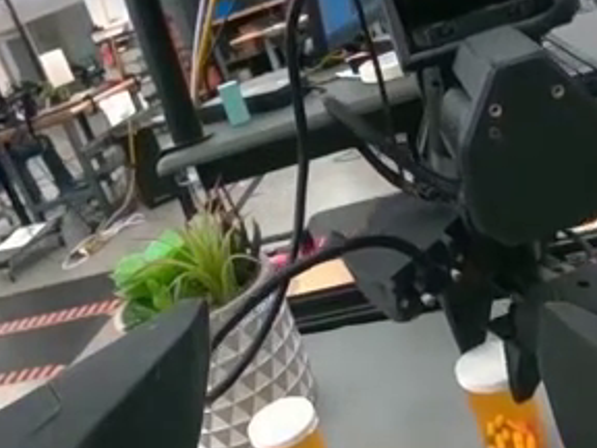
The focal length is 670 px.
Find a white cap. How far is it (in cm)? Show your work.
Position in the image: (285, 422)
Endpoints: (249, 437), (314, 411)
Apparent span = √((314 - 249)² + (437 - 411)²) = 70 px
Physical span ≈ 4.5 cm
Depth = focal length · physical span / apparent span = 670 · 4.5 / 70 = 43.1 cm
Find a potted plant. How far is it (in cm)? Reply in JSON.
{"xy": [197, 264], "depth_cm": 48.8}
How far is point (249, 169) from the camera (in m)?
0.912
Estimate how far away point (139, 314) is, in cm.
49.7
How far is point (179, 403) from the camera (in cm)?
8.8
